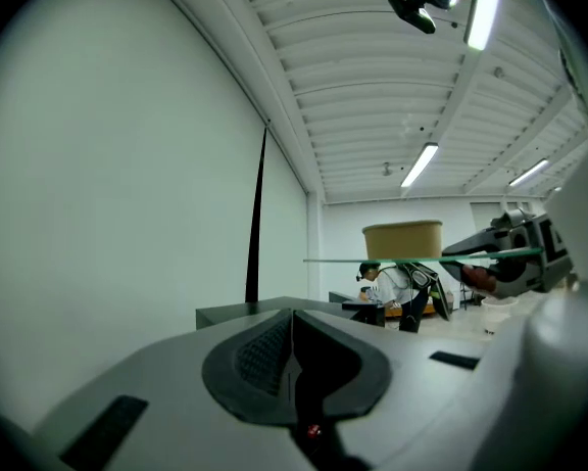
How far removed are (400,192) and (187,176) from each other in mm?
4214

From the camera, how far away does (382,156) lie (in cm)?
229.3

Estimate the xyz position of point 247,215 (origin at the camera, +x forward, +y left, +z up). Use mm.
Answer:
(1117, 347, 153)

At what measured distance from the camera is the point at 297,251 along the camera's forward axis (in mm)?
2243

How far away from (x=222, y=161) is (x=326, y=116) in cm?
156.0

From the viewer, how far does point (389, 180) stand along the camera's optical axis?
9.857ft

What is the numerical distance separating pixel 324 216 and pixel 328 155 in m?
1.74

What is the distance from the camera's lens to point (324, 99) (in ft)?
4.57

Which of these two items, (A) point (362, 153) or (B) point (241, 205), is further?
(A) point (362, 153)

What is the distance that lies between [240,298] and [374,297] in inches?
115.41

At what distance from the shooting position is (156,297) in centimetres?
45.9

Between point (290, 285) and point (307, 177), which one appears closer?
point (290, 285)

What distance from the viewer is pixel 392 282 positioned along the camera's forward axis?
54.29 inches

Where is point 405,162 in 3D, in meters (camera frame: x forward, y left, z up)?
(2.353, -2.085, 1.349)

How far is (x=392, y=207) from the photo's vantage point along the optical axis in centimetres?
346.0

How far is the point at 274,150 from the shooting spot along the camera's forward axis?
1571mm

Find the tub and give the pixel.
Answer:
(403, 239)

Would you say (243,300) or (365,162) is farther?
(365,162)
